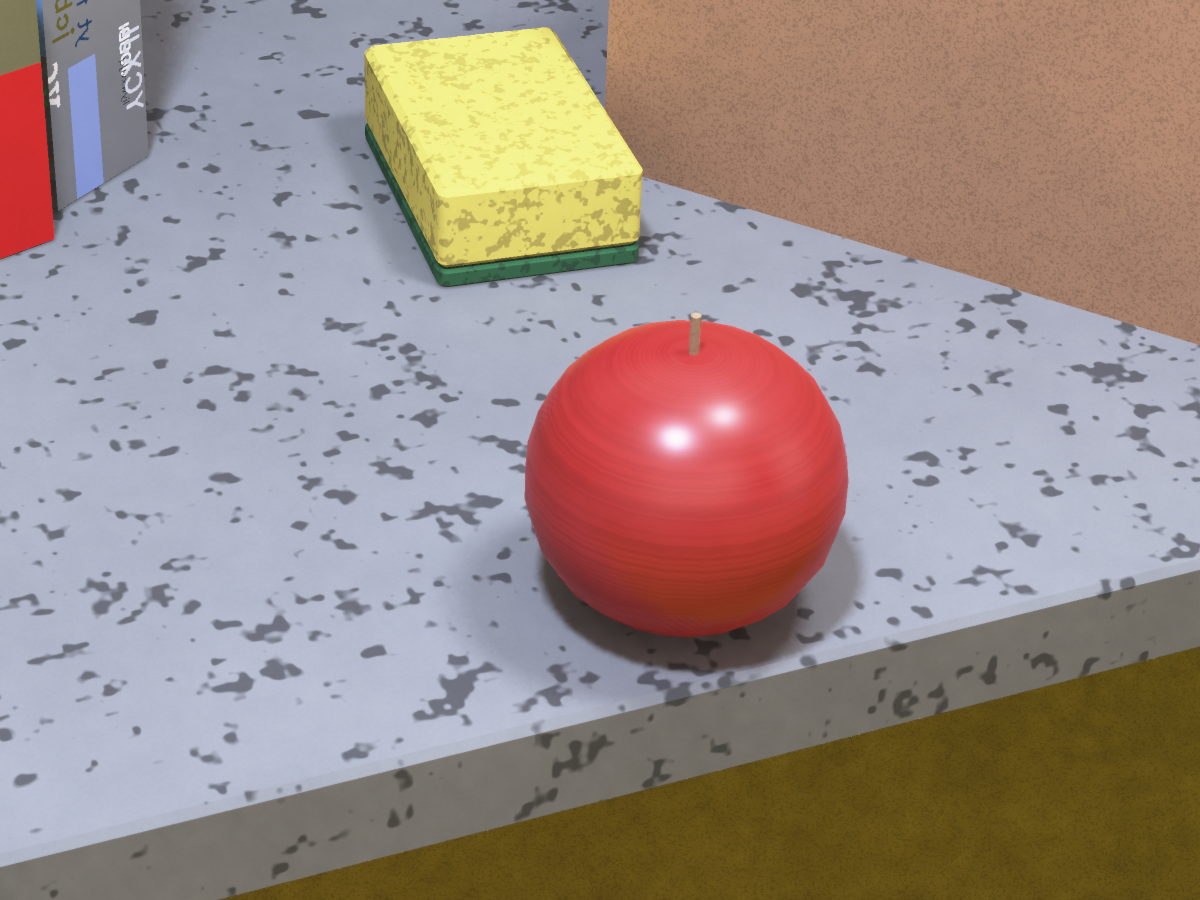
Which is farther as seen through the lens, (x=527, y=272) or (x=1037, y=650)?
(x=527, y=272)

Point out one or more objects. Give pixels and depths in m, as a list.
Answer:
- sponge (501,156): 0.862 m

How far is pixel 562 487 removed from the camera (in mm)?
702

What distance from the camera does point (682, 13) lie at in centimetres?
88.4

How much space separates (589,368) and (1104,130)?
0.654 ft

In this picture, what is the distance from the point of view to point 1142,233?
844 mm

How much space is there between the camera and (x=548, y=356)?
2.741 feet

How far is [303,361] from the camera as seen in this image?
0.83m

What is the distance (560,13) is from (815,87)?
161 mm

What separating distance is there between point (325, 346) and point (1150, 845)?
1032 millimetres

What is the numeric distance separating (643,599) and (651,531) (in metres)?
0.02

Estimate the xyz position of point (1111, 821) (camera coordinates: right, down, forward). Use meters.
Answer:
(0.300, 0.218, 1.770)

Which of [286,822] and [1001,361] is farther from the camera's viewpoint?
[1001,361]

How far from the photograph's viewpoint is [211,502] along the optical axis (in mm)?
773

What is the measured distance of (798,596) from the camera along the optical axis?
0.75m

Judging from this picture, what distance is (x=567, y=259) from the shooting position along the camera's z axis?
0.87 metres

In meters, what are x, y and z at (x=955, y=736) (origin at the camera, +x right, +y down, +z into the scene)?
(0.215, 0.173, 1.828)

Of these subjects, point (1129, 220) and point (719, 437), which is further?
point (1129, 220)
